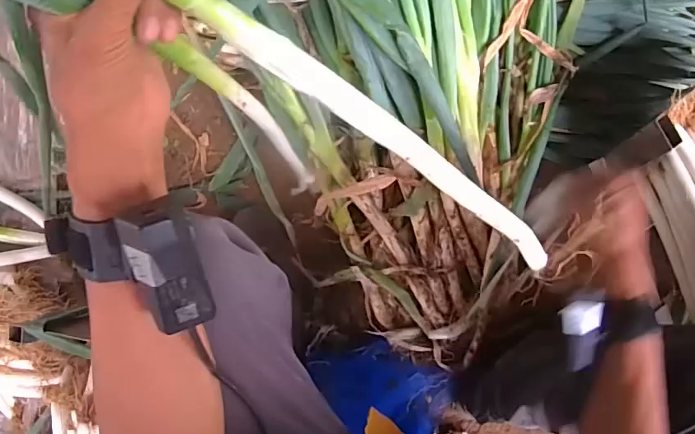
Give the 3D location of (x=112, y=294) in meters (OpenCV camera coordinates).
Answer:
(-0.126, 0.047, 0.258)

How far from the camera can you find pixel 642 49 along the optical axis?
673mm

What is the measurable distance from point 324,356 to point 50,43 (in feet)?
2.096

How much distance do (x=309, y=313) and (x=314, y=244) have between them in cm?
11.4

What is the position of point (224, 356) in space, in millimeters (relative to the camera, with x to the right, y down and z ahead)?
(-80, 97, 331)

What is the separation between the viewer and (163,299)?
23.4 centimetres

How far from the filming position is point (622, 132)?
75.7 centimetres

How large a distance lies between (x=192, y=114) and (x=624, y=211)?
71.0cm

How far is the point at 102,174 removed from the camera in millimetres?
233

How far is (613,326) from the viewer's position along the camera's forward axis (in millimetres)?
392

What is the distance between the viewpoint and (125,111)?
0.754ft

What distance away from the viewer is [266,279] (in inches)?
15.20

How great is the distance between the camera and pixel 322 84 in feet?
0.931

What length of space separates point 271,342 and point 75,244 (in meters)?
0.162

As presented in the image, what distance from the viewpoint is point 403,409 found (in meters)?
0.741

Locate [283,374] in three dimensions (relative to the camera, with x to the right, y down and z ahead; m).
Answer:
(-0.043, 0.117, 0.359)
